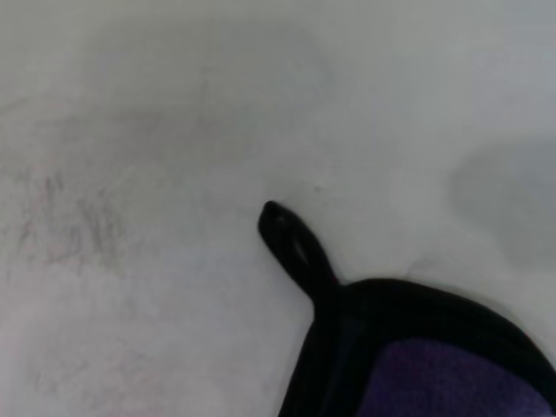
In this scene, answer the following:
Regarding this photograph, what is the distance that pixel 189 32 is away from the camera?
25.0cm

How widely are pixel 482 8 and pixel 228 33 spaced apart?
112 millimetres

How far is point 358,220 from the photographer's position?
0.719 ft

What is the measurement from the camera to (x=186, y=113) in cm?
23.9

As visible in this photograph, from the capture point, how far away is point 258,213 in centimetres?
22.5

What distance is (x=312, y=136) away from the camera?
0.753 feet

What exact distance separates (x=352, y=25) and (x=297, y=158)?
0.212 feet

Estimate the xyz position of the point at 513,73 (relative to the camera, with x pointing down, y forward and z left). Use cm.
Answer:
(-5.7, 22.8, -9.9)

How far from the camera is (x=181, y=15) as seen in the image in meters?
0.25

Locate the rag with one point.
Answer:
(435,373)

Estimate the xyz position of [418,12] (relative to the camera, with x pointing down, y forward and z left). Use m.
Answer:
(-0.086, 0.236, -0.061)

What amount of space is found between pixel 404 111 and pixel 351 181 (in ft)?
0.12

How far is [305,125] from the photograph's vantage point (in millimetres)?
231

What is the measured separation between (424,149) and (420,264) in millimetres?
48

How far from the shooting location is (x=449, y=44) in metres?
0.23
